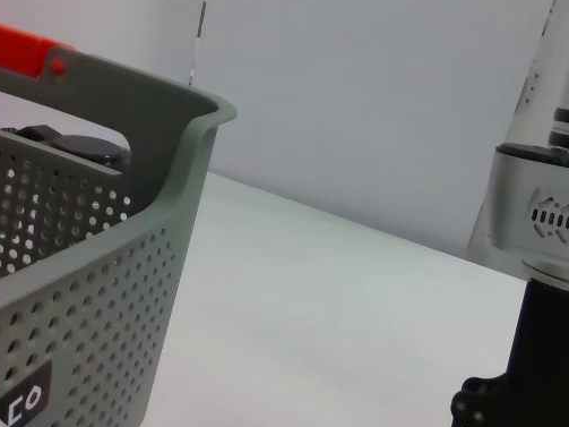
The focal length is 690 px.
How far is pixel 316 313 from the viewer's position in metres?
0.597

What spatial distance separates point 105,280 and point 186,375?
20.6cm

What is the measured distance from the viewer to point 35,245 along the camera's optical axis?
43.9 centimetres

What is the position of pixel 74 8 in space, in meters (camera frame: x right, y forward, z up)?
(-0.190, 0.626, 0.186)

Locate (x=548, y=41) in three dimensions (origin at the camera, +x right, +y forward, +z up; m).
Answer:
(0.300, 0.786, 0.197)

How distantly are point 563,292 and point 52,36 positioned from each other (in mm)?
489

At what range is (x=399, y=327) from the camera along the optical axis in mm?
610

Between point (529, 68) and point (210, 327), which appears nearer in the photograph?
point (210, 327)

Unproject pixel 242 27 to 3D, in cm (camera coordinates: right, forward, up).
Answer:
(-5.2, 86.1, 23.3)

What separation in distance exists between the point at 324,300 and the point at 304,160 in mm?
305

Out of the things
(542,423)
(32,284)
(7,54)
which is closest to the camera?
(32,284)

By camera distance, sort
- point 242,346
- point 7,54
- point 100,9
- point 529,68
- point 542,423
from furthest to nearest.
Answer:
point 529,68 → point 100,9 → point 242,346 → point 7,54 → point 542,423

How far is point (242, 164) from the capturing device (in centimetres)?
91.4

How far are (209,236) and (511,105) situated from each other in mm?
392

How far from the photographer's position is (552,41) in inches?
30.93

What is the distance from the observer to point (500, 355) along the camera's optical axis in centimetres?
61.0

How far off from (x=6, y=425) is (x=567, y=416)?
22.9 centimetres

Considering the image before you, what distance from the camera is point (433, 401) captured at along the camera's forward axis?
510mm

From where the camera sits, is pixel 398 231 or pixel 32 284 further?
pixel 398 231

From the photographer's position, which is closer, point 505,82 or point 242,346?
point 242,346

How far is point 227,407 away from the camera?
0.444m

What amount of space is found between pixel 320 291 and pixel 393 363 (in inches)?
4.52

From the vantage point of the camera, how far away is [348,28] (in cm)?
83.1
